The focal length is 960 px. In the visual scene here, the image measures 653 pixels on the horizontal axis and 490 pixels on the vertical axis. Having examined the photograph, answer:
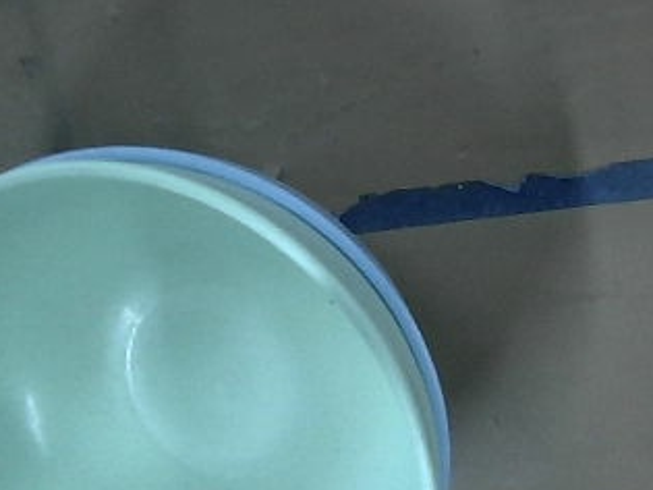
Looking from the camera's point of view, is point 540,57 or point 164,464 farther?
point 164,464

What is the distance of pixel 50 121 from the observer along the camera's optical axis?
256 millimetres

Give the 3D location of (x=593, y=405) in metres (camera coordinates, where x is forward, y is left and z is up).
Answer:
(0.252, -0.070, -0.042)

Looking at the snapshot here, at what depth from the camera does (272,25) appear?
23.9 centimetres

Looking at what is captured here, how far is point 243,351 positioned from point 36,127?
82 mm

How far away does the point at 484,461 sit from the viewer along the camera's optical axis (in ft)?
0.86

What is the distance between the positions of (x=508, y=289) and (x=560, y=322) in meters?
0.02

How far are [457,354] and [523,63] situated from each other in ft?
0.26

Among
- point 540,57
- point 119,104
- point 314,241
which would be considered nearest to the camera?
point 314,241

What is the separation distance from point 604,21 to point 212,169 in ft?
0.33

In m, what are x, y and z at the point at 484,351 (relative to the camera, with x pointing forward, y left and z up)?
(0.253, -0.041, -0.028)

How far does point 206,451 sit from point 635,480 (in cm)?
11.6

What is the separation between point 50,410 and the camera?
0.860 ft

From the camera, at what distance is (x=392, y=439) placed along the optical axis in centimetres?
23.6

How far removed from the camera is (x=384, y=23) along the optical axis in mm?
235

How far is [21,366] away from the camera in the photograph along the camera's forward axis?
9.99 inches

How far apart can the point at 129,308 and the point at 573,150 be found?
124 millimetres

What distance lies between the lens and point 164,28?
24.4 cm

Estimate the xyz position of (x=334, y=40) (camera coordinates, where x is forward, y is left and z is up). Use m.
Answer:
(0.238, -0.002, 0.051)

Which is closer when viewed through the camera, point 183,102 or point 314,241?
point 314,241

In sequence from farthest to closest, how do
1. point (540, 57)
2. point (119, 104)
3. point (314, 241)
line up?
point (119, 104)
point (540, 57)
point (314, 241)

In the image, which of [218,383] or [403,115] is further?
[218,383]

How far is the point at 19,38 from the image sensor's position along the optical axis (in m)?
0.25
